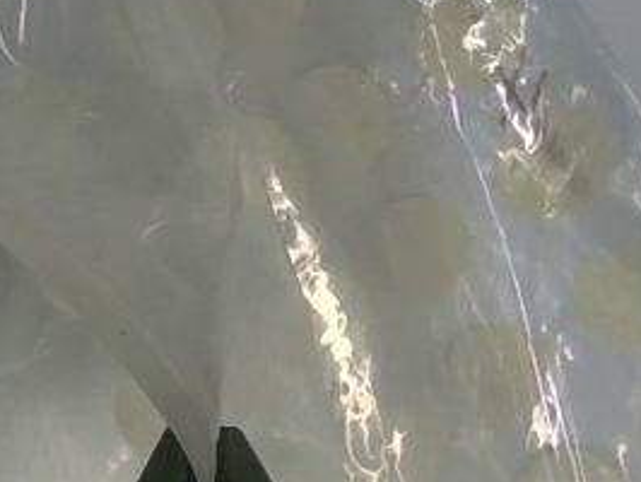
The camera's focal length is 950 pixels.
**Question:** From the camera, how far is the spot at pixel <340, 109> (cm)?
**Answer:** 26.3

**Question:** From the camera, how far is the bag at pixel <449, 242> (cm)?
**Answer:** 26.4

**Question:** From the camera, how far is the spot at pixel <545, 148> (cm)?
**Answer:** 26.0

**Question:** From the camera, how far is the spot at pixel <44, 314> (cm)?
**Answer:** 28.1

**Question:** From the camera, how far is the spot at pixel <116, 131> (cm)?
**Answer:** 27.2

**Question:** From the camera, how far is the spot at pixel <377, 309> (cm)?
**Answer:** 26.8

